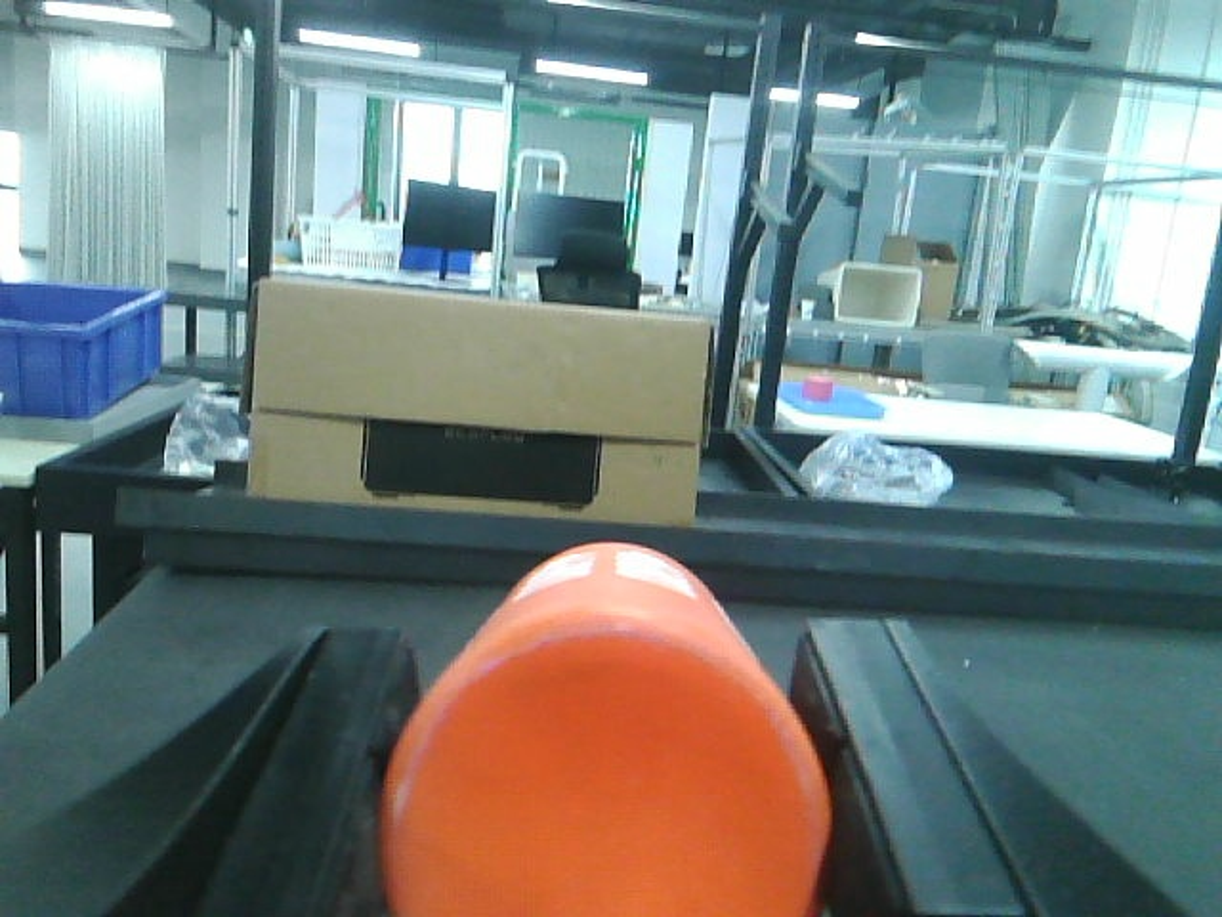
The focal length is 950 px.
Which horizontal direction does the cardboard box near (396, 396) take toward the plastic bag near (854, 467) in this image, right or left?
right

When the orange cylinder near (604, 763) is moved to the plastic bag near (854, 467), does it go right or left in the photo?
right

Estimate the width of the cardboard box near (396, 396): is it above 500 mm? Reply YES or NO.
NO

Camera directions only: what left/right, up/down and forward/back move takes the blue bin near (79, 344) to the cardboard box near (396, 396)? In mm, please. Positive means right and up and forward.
535, -83, -429

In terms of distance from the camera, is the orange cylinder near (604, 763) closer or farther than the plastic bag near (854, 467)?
closer

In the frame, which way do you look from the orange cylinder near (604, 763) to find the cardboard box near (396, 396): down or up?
up

